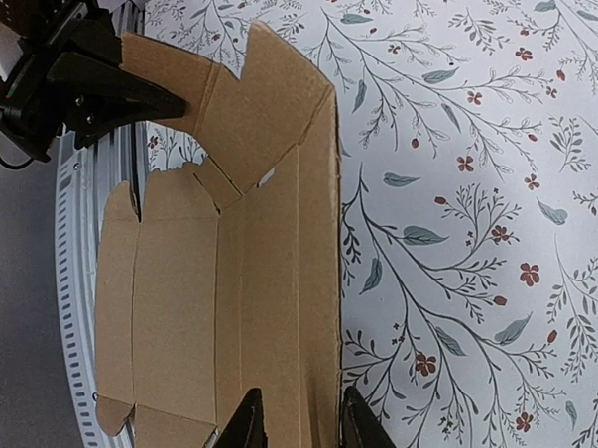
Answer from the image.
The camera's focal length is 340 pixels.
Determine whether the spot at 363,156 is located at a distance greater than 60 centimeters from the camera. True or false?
False

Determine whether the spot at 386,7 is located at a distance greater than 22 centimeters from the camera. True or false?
True

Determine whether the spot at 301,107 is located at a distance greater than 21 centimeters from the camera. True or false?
False

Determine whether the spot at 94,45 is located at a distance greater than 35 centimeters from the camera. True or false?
False

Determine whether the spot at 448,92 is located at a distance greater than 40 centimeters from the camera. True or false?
False

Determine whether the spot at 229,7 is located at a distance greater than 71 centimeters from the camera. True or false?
False

